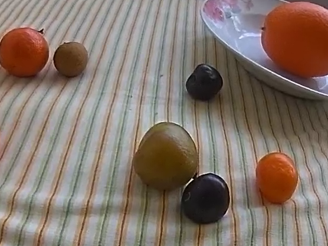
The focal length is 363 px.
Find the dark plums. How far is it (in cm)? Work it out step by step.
Location: (205, 196)
Edge pixels: (205, 172), (205, 224)
Span in the image = 224 − 172 = 52 px
True span ≈ 2.5 cm
Distance from the camera = focal length × true span ÷ span in the image = 363 × 2.5 ÷ 52 = 17.5 cm
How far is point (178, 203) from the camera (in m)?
0.189
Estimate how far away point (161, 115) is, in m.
0.236
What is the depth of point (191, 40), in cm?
31.2
